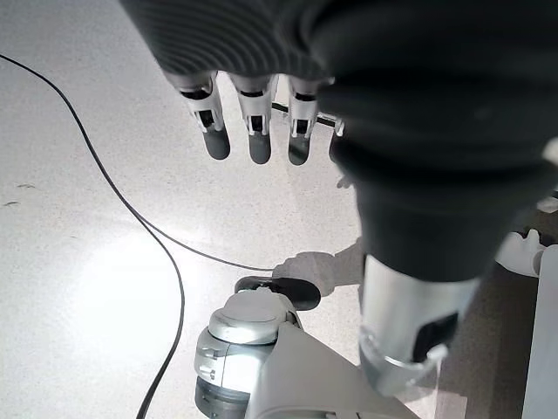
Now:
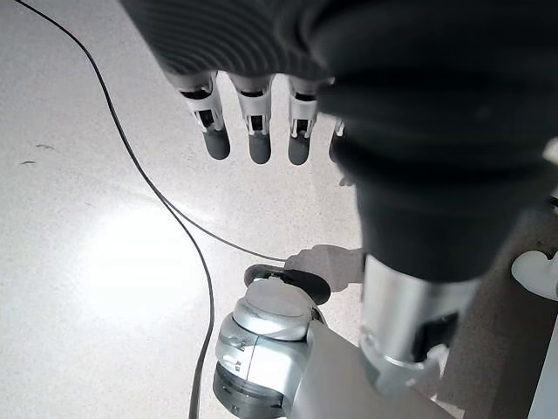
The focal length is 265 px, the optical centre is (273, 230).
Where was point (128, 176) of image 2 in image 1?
[110, 205]
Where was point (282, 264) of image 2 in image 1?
[270, 273]
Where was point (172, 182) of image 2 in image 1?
[154, 206]
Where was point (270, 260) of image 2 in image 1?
[258, 271]
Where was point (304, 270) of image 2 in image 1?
[293, 277]
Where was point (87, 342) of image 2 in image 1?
[84, 375]
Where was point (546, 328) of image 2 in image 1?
[534, 306]
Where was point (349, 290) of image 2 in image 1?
[337, 292]
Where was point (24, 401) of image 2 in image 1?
out of view
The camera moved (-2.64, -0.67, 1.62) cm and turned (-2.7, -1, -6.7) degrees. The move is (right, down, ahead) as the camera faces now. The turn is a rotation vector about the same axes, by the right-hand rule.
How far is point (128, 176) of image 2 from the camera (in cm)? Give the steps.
In image 1: (110, 205)
Lens distortion: small
With the camera's turn undone = (110, 205) rotated by (2.7, 1, 6.7) degrees = (120, 174)
Disparity in x = 120 − 128 = -8 px, too small to triangulate
Depth by eye ≈ 61.8 cm
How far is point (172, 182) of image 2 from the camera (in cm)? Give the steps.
In image 1: (154, 206)
Lens distortion: small
With the camera's turn undone = (154, 206) rotated by (2.7, 1, 6.7) degrees = (163, 180)
Disparity in x = 163 − 172 = -9 px, too small to triangulate
Depth by eye ≈ 61.9 cm
